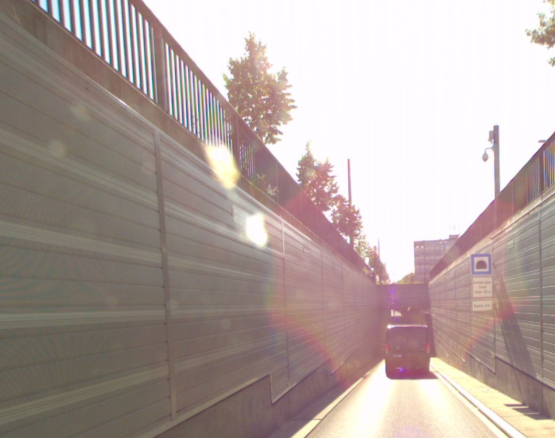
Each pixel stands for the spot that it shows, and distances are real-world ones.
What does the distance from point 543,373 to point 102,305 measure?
25.6ft

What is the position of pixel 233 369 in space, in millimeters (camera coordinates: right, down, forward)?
(-545, 1904, 6593)

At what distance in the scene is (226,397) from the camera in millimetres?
6265

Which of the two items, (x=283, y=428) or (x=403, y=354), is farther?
(x=403, y=354)

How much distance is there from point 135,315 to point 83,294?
0.71 metres

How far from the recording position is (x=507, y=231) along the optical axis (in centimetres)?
1160

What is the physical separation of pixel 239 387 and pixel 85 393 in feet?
10.9

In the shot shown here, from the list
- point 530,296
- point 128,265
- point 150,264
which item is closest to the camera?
point 128,265

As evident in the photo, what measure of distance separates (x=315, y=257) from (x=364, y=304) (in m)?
16.8

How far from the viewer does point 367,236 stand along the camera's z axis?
147 ft

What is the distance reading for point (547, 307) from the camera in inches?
326

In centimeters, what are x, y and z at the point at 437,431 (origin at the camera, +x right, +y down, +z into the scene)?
(261, 340, 761)

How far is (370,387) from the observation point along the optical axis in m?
15.2

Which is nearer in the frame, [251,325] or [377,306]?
[251,325]

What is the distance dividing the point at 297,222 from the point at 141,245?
7.27 m

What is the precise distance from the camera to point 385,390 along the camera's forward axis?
14.5m

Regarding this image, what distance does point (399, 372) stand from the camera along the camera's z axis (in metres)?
22.6

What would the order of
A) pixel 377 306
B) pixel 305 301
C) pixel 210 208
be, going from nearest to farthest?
pixel 210 208 < pixel 305 301 < pixel 377 306

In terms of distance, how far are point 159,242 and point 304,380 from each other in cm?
703

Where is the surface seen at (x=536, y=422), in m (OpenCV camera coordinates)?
(4.43, 3.36, 7.62)

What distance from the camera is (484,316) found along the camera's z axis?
14989 millimetres

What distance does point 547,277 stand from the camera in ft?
27.4

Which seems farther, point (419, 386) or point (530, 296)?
point (419, 386)
